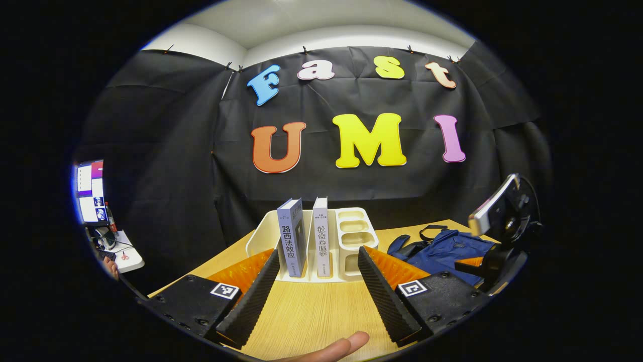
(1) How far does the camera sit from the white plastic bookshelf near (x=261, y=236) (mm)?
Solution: It's about 429 millimetres away.
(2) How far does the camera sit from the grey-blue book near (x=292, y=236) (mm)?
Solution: It's about 357 millimetres away.
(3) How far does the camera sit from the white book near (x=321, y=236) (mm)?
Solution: It's about 362 millimetres away.
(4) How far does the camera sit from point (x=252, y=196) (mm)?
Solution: It's about 786 millimetres away.
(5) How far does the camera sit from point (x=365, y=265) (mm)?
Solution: It's about 118 millimetres away.
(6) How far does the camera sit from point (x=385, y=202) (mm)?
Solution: It's about 694 millimetres away.
